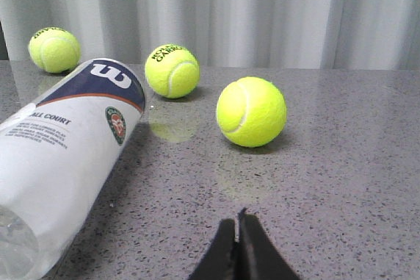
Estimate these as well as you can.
Please work out how wide the ball seen at (251, 111) is. Give it in mm. Tell me briefly.
Close to 66 millimetres.
checking depth order, the tennis can seen at (62, 162) or the ball seen at (251, 111) nearer the camera? Tell me briefly.
It looks like the tennis can is nearer.
